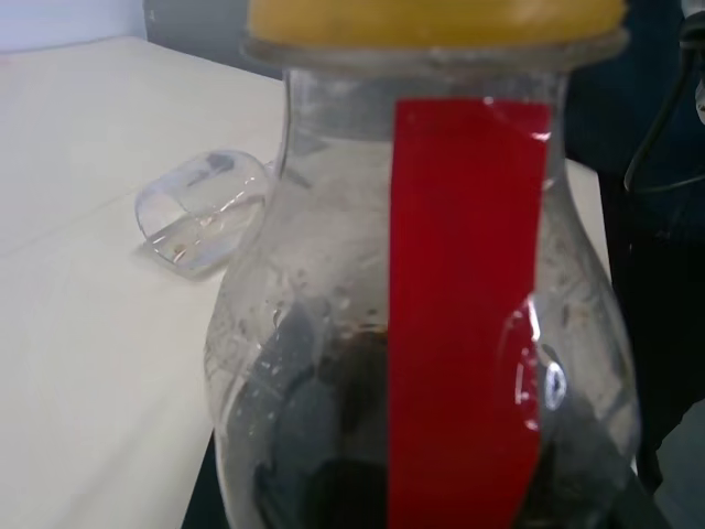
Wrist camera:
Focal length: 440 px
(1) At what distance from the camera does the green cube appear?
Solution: I can't tell, because I don't see any green cube.
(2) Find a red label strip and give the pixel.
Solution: x=463, y=309
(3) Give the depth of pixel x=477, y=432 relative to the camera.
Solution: About 6.0 cm
